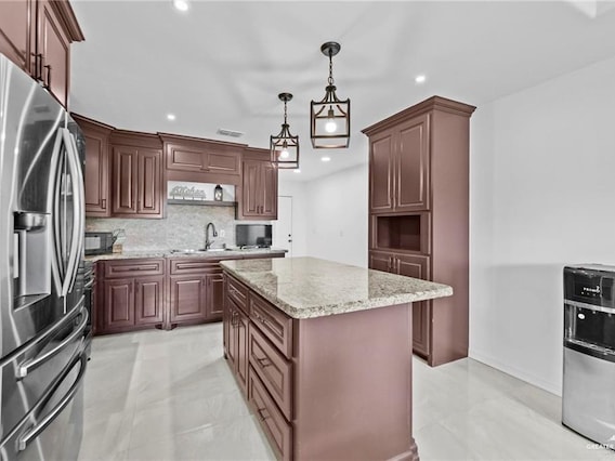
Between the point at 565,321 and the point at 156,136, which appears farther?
the point at 156,136

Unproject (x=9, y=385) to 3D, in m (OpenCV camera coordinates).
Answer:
(-1.00, 0.52, 1.00)

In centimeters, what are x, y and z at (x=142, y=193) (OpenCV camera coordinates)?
(-219, -49, 399)

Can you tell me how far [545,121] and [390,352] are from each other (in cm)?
240

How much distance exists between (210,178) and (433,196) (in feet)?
9.79

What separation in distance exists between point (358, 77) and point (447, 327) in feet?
8.08

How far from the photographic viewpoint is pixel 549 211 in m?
2.55

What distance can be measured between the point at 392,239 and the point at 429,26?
243cm

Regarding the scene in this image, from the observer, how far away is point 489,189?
2.99 meters

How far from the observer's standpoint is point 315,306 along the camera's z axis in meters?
1.31

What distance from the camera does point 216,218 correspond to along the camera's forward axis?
15.6ft

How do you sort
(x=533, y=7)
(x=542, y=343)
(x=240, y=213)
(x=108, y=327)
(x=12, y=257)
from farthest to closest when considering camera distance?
(x=240, y=213) → (x=108, y=327) → (x=542, y=343) → (x=533, y=7) → (x=12, y=257)

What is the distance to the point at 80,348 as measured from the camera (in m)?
1.63

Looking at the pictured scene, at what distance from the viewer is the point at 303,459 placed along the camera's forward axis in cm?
141

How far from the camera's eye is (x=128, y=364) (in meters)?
2.89

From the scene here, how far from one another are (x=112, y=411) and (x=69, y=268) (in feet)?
4.62

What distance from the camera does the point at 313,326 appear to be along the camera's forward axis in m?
1.42

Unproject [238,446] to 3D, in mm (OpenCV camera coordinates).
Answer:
(-411, 1286, 1807)

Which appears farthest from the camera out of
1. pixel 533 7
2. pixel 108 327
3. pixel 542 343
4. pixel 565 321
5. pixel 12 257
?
pixel 108 327

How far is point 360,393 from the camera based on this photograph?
1540mm

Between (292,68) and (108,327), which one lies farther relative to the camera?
(108,327)

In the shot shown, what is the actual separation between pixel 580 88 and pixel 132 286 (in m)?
4.78
